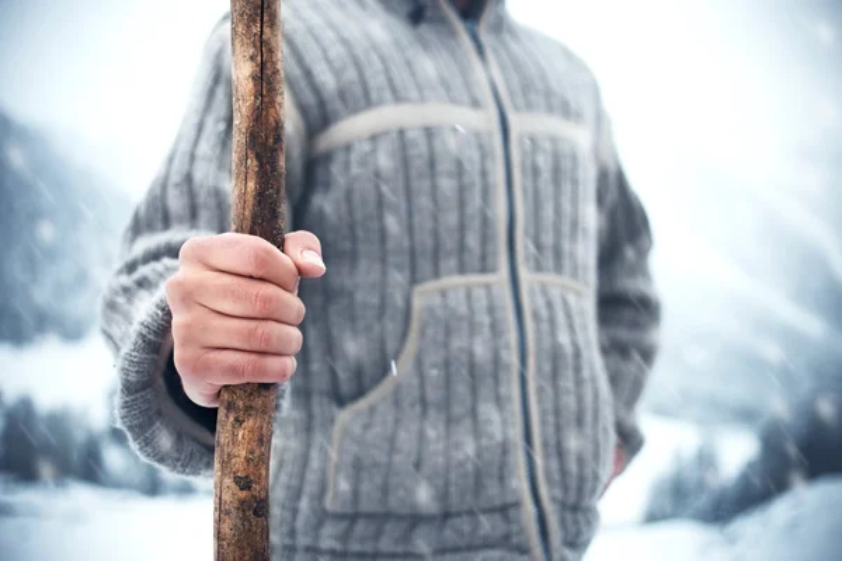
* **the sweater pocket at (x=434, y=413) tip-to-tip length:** 20.9 cm
